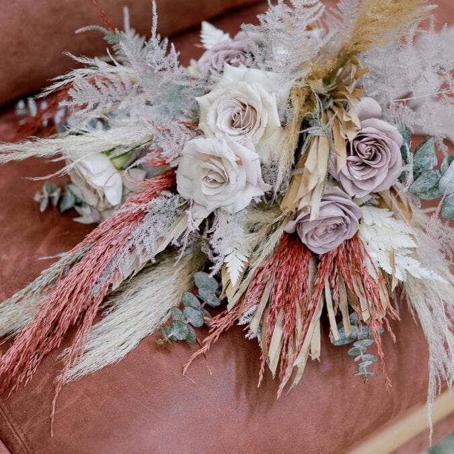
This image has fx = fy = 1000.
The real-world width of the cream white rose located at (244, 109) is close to 3in.
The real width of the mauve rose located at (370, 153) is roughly 3in.
